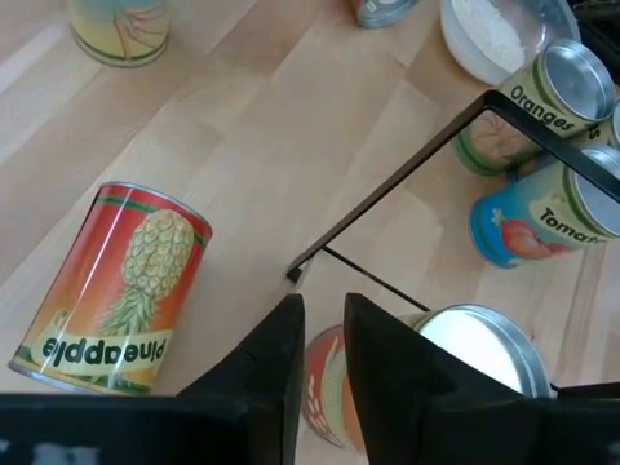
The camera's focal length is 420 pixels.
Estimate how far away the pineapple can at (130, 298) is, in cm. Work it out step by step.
Actual span ≈ 6.0 cm
Opposite edges: (60, 271), (178, 317)
Span in the image = √((178 - 60)² + (317 - 271)²) = 127 px
Distance = focal length × actual span / span in the image = 420 × 6.0 / 127 = 19.8 cm
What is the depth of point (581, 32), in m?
0.469
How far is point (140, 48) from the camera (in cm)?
28.4
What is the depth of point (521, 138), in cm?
32.5
